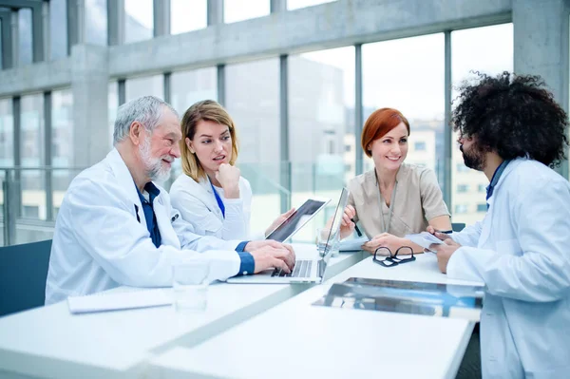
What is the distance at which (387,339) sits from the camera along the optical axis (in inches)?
43.4

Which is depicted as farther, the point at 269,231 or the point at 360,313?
the point at 269,231

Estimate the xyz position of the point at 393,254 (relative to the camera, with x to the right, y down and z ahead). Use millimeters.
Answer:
(489, 291, 2197)

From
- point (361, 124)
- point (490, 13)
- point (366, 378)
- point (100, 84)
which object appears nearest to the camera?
point (366, 378)

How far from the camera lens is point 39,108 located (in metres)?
9.92

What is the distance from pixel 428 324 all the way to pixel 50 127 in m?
10.0

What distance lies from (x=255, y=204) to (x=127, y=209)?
13.8ft

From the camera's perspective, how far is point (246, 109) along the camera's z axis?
7.18m

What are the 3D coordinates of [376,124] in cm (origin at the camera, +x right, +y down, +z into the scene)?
(52, -37, 277)

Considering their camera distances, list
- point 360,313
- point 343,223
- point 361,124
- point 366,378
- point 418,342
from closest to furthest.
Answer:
point 366,378, point 418,342, point 360,313, point 343,223, point 361,124

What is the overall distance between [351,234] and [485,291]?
1.04 meters

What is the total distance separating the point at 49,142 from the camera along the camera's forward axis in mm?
9734

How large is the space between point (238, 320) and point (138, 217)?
0.66 meters

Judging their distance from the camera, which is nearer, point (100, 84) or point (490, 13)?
point (490, 13)

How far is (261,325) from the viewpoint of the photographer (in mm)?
1208

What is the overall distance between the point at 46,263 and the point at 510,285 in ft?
6.58

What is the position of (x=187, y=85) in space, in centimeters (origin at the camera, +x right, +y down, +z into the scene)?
(-157, -167, 789)

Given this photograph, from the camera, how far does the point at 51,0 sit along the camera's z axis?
9.80 metres

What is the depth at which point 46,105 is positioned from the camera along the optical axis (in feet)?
32.1

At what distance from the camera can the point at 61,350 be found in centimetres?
104

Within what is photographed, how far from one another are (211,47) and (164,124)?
5.53 meters

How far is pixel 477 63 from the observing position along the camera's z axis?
5.61 m

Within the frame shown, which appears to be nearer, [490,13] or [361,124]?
[490,13]
